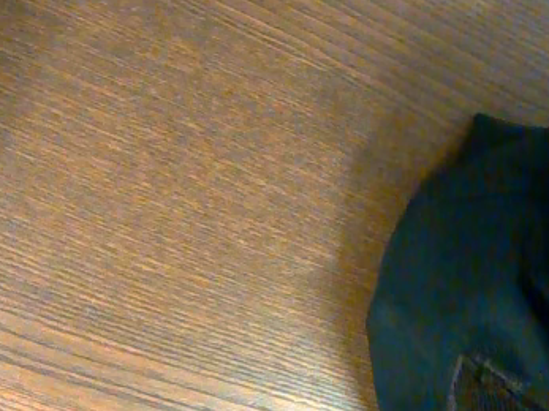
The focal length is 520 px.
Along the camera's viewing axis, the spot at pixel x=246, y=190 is 22 centimetres out.
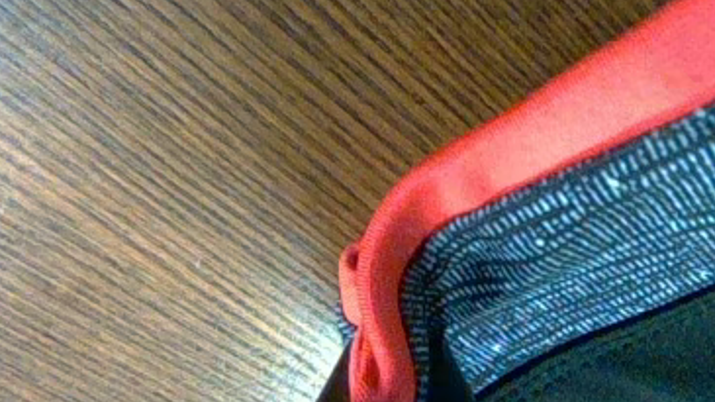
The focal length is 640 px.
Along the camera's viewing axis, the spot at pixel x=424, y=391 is 8 centimetres out.
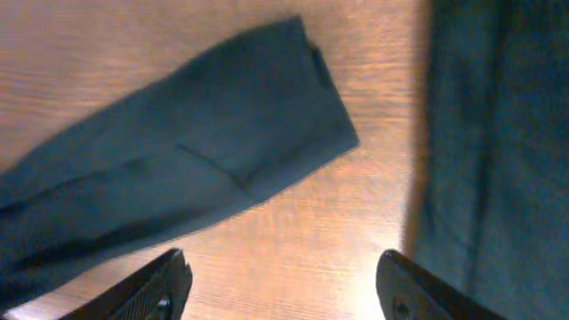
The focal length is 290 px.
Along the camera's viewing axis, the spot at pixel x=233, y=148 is 20 centimetres out.
